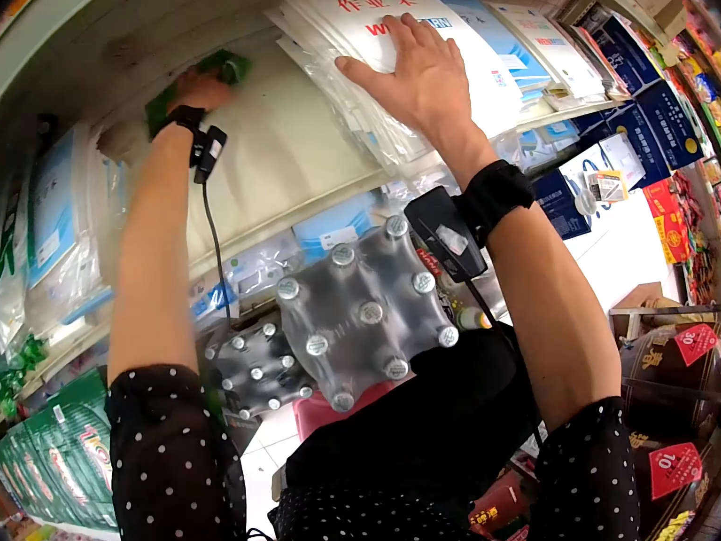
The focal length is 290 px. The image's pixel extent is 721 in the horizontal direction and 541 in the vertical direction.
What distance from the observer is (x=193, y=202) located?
33.0 centimetres

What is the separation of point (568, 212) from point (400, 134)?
56.9 centimetres

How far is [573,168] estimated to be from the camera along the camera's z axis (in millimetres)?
543

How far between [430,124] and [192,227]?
302 millimetres

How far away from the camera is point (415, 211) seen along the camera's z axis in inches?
7.91

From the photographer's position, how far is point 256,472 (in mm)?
715

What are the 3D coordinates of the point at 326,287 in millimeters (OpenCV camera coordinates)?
(-43, 21, 369)

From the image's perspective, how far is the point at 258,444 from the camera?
75.1cm

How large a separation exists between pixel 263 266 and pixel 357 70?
46.7 cm

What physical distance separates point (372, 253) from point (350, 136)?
164 mm

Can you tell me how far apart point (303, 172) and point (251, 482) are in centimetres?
92.9

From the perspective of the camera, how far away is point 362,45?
8.50 inches

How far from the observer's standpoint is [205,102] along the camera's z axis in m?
0.328

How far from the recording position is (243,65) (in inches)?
13.27

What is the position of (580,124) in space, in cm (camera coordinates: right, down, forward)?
(88.5, -59.1, 80.3)

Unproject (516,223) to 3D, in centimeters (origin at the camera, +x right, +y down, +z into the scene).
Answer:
(10.1, -3.1, 16.8)

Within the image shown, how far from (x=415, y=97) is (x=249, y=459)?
994 millimetres

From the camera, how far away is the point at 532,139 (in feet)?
2.357
